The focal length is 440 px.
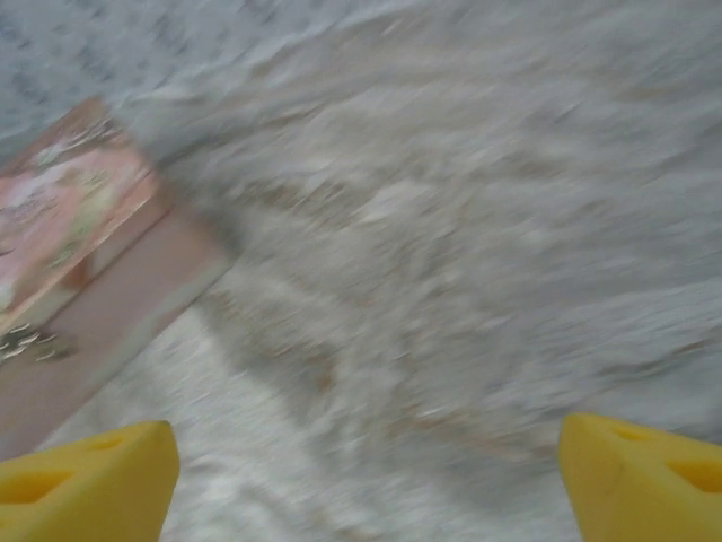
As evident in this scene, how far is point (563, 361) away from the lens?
0.215 meters

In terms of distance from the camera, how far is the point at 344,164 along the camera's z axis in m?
0.337

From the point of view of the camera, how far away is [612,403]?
19.9cm

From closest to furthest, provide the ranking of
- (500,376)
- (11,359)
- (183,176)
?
1. (500,376)
2. (11,359)
3. (183,176)

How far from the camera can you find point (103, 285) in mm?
267

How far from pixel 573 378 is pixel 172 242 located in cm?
24.5

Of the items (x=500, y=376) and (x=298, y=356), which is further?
(x=298, y=356)

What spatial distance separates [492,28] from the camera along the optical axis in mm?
355

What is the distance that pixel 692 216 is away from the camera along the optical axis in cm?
22.7

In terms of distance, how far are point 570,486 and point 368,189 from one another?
0.824ft

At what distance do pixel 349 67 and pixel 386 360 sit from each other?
0.280 m

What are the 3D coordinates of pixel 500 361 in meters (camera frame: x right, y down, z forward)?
(0.071, 0.046, 0.226)

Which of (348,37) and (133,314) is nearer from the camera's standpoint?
(133,314)

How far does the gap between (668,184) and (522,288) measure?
9.9cm

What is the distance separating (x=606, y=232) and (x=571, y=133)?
7.7 centimetres

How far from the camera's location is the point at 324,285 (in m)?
0.289

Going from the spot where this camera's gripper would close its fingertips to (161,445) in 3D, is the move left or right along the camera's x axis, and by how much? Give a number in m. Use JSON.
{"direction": "left", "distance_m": 0.042}

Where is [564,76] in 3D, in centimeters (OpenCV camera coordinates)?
(14.0, -13.6, 30.4)

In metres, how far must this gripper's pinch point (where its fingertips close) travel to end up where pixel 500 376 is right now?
0.147

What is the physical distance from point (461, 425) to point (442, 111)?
225 mm

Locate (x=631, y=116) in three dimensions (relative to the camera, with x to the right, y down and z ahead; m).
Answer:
(0.166, -0.095, 0.269)

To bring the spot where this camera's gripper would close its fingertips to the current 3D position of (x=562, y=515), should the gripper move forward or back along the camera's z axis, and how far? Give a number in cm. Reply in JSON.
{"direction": "forward", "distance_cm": 9.2}

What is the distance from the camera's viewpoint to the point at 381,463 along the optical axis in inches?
8.73

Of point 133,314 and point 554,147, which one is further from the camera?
point 133,314

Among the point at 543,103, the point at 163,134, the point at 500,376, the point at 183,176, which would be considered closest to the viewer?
the point at 500,376

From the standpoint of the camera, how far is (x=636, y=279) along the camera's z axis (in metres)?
0.221

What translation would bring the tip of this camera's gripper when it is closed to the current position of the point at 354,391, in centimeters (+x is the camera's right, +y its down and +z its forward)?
(-0.5, 3.1, 15.2)
